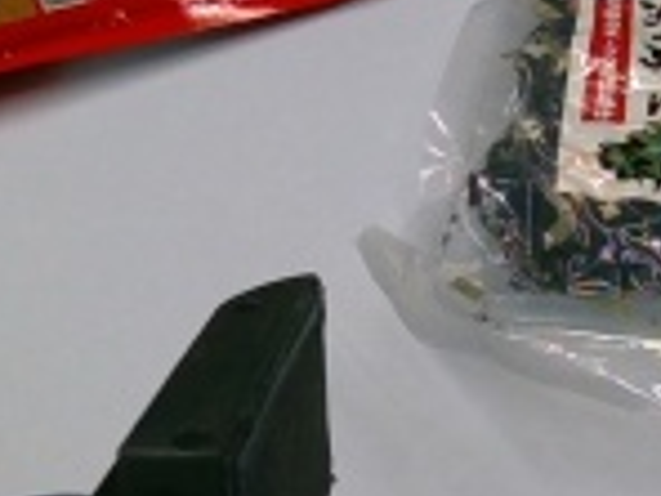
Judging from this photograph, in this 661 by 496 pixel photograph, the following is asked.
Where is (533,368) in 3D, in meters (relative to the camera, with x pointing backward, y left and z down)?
(-0.239, -0.051, 0.030)

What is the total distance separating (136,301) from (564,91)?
0.14 meters

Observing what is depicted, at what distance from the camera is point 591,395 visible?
0.769ft

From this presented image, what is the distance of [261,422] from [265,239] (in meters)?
0.22

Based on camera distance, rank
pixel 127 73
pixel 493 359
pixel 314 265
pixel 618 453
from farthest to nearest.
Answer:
pixel 127 73 → pixel 314 265 → pixel 493 359 → pixel 618 453

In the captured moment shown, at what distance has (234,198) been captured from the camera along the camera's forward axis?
0.31 metres

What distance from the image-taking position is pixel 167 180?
12.71 inches

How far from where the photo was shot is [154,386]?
0.26 meters

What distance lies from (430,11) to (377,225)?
0.12 meters

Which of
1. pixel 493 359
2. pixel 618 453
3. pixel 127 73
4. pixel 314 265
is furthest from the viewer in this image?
pixel 127 73

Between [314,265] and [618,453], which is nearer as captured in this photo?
[618,453]

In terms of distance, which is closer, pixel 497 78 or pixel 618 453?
pixel 618 453

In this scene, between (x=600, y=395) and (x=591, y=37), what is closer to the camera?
(x=600, y=395)

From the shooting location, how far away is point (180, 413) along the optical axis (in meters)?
0.08

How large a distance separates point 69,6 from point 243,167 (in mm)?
99

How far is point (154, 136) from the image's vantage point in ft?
1.12

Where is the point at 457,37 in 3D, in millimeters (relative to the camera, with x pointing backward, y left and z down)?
(-359, -48, -78)

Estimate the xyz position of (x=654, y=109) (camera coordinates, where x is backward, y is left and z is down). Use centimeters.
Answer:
(-28.4, -9.8, -4.2)

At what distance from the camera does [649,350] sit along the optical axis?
23.7cm

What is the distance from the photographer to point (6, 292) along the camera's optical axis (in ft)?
0.98

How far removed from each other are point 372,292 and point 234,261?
0.04 m

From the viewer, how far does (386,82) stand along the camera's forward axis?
1.127 feet

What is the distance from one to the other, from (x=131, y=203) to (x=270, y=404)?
0.809 ft
